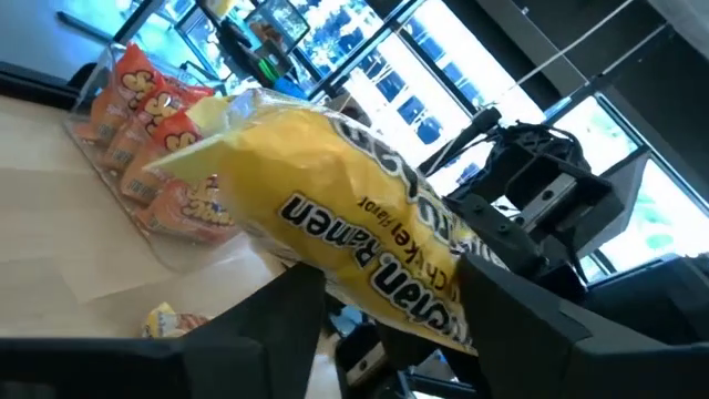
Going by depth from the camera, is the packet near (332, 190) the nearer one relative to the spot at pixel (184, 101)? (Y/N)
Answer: Y
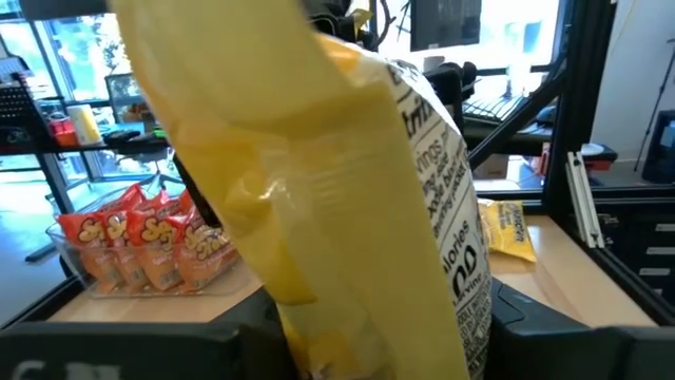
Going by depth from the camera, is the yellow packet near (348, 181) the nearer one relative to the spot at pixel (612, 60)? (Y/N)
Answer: Y
